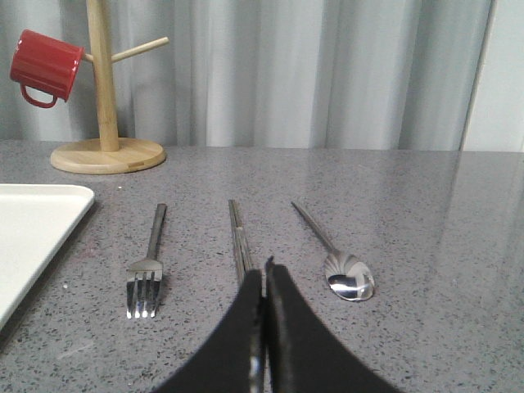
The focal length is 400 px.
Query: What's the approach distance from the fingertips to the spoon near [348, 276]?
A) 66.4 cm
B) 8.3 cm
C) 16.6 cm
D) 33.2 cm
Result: C
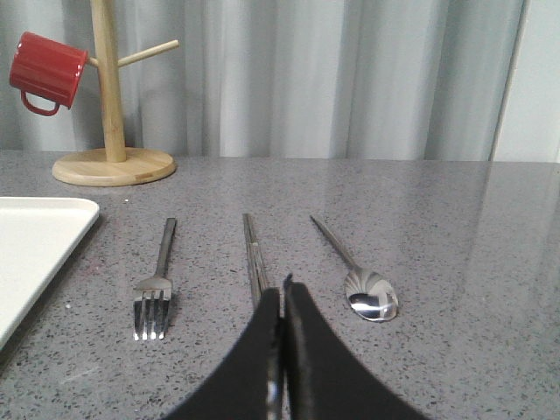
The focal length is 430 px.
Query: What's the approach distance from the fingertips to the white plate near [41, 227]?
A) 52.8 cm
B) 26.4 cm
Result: B
